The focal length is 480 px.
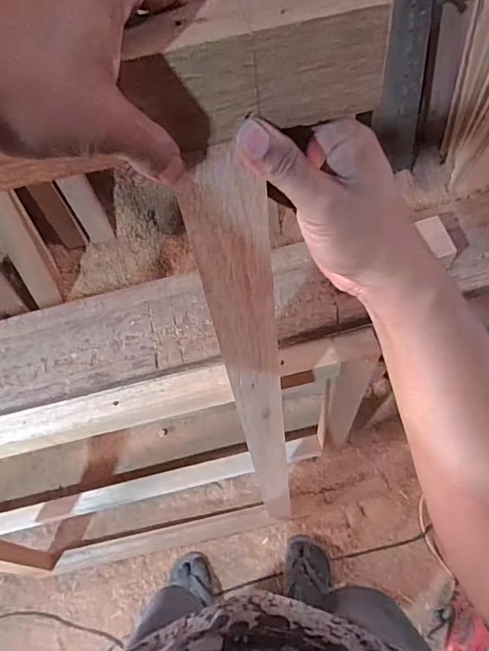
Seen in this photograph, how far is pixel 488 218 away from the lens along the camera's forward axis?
2.036ft

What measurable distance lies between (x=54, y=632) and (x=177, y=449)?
532mm

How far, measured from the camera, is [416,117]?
117.1 cm

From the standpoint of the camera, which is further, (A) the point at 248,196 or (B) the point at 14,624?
(B) the point at 14,624

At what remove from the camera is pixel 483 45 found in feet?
3.433

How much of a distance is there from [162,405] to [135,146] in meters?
0.435

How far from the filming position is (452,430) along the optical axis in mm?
294

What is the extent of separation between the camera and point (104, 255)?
1.186 meters

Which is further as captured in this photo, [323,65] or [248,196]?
[248,196]

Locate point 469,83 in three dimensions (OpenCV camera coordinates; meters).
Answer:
(0.520, -0.560, 1.113)

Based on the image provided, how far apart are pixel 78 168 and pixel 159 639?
441mm

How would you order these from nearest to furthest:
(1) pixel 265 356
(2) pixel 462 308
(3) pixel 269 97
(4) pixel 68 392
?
(3) pixel 269 97
(2) pixel 462 308
(1) pixel 265 356
(4) pixel 68 392

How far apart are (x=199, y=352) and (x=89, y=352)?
145 millimetres

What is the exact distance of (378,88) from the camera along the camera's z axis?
0.250 m

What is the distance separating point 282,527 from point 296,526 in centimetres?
3.7

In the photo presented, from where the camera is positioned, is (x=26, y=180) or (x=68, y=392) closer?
(x=26, y=180)

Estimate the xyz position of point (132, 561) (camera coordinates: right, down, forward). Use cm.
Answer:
(-28.8, 61.0, 124.2)

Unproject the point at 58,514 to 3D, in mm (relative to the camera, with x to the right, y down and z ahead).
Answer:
(-472, 481, 1222)

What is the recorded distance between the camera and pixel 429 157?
4.098 ft

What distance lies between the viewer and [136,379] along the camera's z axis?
2.012 ft

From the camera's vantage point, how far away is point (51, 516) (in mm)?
1218

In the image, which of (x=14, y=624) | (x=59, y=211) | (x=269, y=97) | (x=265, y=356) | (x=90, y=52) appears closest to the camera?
(x=90, y=52)

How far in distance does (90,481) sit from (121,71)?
1.275m
